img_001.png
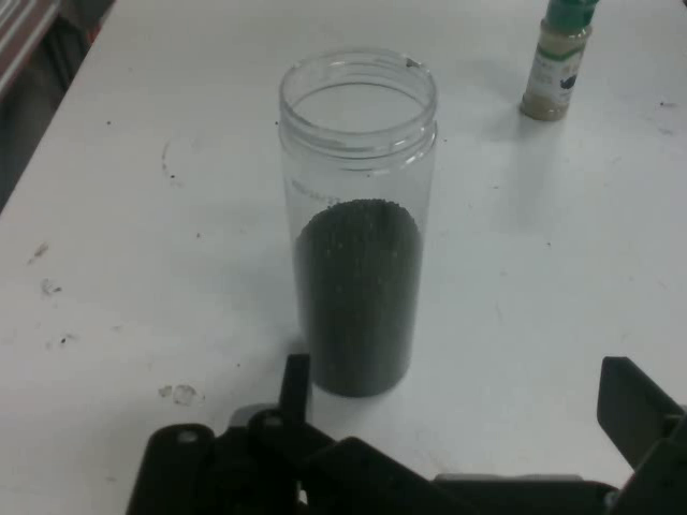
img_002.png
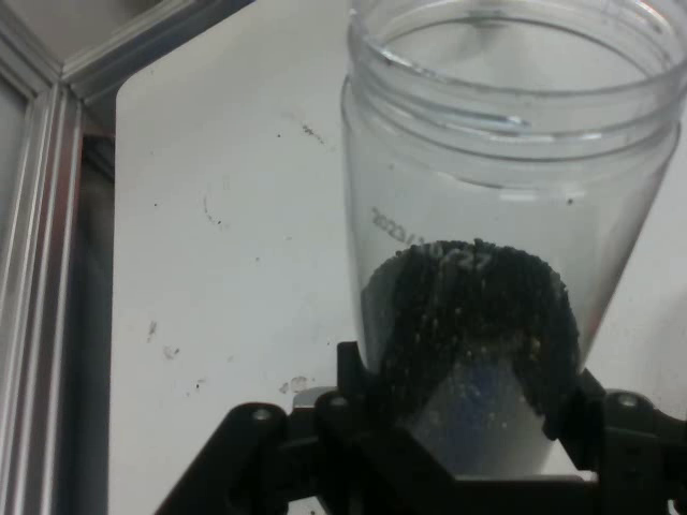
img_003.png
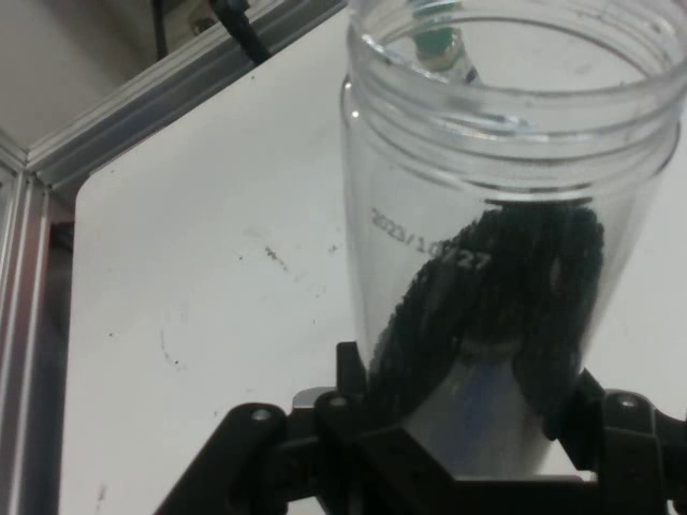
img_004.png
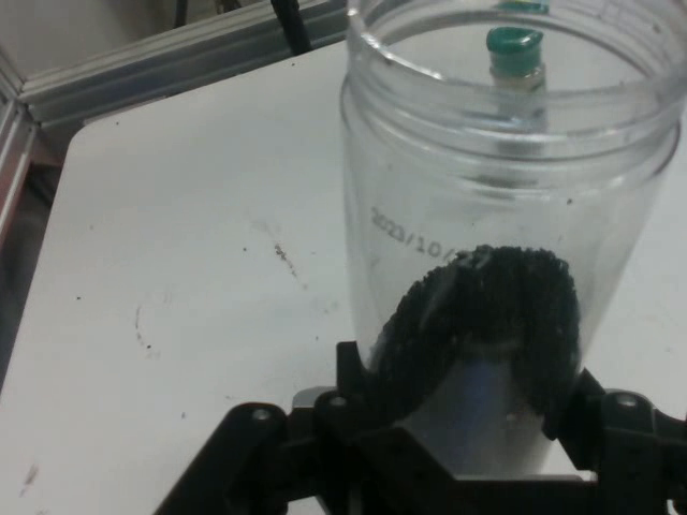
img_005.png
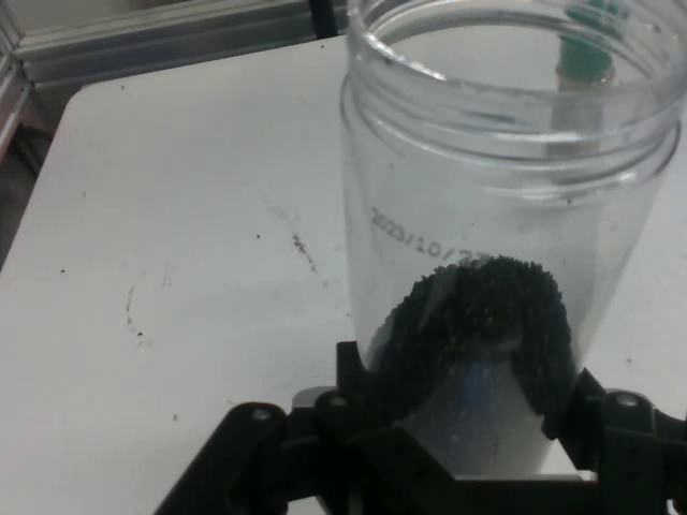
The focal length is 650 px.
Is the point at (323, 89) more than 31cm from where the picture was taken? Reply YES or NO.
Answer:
YES
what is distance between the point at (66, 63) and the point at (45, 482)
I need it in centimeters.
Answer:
63.6cm
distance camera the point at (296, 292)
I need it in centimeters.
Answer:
40.6cm
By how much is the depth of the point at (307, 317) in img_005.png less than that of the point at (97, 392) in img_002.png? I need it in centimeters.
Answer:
40.7cm
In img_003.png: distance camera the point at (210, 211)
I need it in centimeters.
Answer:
61.5cm
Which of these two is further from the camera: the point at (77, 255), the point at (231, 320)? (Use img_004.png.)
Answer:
the point at (77, 255)
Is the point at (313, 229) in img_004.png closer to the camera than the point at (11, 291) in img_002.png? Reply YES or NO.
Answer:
YES
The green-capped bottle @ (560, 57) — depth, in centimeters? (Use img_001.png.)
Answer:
49.9cm
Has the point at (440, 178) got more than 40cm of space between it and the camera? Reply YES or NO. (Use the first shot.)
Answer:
YES
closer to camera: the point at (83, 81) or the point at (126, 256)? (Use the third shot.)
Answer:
the point at (126, 256)
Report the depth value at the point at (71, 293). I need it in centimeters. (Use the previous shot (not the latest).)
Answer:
52.4cm
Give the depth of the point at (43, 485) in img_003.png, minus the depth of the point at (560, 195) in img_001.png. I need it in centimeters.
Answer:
24.5cm
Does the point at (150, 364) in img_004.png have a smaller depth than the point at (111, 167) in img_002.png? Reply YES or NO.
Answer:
YES
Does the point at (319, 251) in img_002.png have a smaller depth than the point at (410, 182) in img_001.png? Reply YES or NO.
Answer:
NO
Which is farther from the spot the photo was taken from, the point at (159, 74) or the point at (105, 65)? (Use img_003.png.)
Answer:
the point at (105, 65)
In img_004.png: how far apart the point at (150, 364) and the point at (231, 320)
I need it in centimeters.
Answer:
6.2cm
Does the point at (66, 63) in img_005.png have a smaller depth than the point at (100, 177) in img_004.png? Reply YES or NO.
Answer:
NO
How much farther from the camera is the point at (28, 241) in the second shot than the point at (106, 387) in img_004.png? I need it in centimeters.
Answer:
31.0cm
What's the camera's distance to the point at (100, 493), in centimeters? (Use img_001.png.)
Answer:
32.5cm
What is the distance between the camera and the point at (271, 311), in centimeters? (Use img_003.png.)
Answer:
50.4cm
